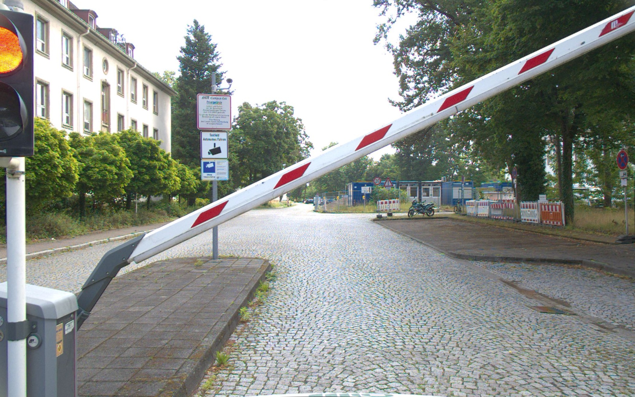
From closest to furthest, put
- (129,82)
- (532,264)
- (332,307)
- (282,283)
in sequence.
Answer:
(332,307), (282,283), (532,264), (129,82)

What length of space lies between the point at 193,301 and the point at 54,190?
49.3 feet

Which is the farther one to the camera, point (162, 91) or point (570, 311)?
point (162, 91)

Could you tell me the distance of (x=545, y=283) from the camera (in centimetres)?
1081

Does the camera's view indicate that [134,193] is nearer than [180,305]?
No

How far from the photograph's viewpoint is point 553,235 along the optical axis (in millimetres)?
21320

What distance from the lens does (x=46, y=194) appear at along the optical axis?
63.7ft

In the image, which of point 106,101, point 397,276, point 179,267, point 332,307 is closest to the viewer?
point 332,307

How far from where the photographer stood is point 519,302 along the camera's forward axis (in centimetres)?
889

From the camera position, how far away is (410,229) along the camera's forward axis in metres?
27.6

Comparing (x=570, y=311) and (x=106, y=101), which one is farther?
(x=106, y=101)

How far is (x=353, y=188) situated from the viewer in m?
57.7

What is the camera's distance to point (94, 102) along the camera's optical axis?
121ft

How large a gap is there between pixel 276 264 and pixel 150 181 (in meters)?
19.9

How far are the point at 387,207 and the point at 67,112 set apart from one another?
93.2 feet

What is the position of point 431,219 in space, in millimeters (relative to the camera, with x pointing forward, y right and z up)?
(36459, 7424, -1603)

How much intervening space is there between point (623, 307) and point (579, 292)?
54.8 inches

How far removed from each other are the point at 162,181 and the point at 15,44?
29.2 m

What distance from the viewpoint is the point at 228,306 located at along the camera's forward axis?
6889 millimetres

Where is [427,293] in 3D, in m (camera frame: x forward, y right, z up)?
(9.19, 1.80, -1.61)

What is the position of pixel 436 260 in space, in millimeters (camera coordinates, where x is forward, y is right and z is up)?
(14468, 3073, -1687)

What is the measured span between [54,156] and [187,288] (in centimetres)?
1304

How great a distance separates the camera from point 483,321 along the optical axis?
23.0 ft
